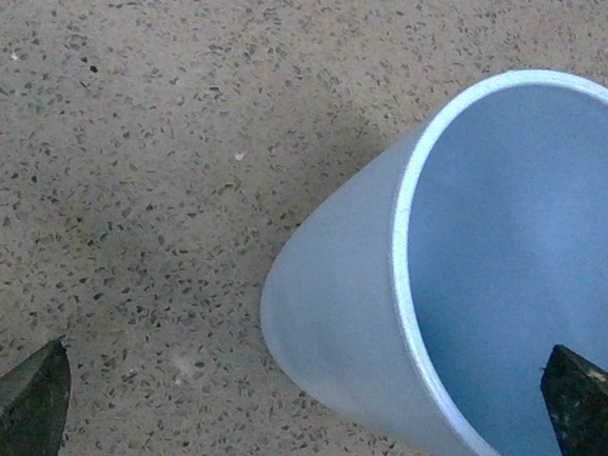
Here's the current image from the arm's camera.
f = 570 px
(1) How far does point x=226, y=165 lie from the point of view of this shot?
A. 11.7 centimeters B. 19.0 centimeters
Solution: B. 19.0 centimeters
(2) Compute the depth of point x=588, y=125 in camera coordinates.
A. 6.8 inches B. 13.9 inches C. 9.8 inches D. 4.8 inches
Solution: D. 4.8 inches
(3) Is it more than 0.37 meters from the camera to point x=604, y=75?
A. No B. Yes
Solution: A. No
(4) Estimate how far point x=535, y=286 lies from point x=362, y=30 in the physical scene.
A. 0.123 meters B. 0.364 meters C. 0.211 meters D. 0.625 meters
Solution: A. 0.123 meters
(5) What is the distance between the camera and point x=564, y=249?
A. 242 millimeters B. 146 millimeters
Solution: B. 146 millimeters
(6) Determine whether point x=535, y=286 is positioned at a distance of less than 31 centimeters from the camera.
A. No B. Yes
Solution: B. Yes
